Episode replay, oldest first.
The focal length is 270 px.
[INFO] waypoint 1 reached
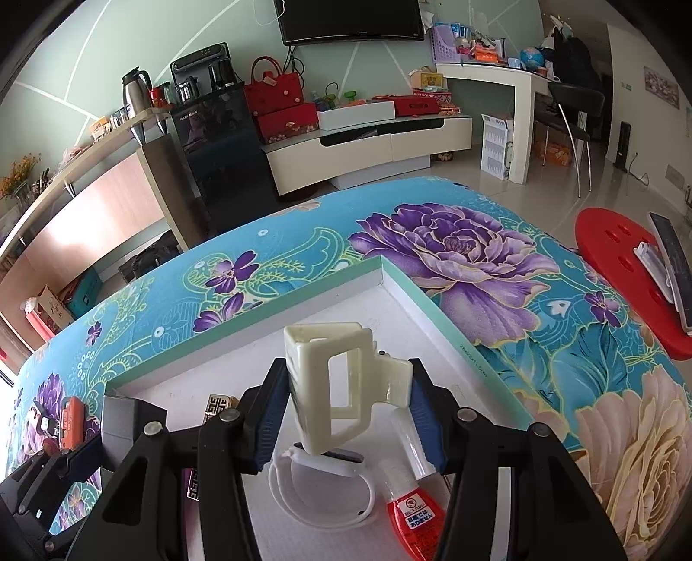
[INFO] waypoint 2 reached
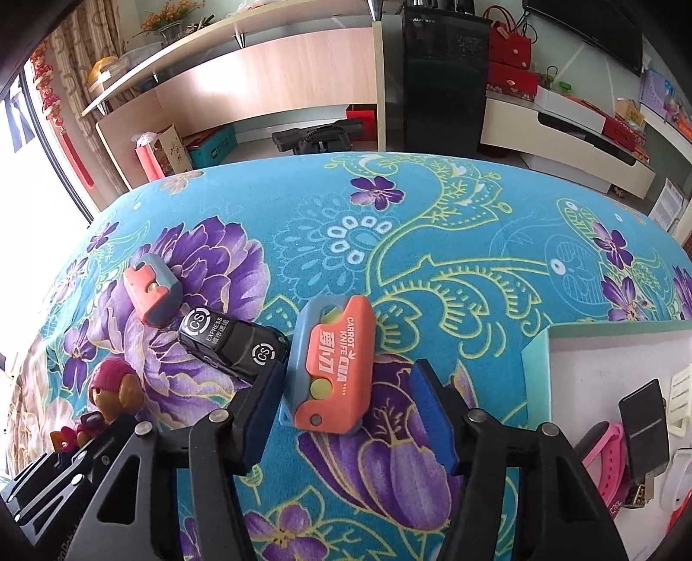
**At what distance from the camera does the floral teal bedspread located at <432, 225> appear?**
7.0 in.

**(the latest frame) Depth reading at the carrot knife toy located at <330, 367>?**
4.6 in.

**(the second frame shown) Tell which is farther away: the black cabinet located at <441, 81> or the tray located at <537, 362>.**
The black cabinet.

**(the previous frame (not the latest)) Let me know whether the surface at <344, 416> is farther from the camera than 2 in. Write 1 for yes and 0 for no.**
1

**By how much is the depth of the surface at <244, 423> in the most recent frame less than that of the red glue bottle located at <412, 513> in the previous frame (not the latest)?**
0.9 in.

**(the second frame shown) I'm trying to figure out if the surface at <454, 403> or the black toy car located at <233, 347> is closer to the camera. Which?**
The surface at <454, 403>.

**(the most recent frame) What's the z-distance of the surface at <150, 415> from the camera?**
4.8 in.

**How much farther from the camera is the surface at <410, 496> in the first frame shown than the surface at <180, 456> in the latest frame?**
1.8 in.

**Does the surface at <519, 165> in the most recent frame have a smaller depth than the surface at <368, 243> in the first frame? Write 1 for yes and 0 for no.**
0

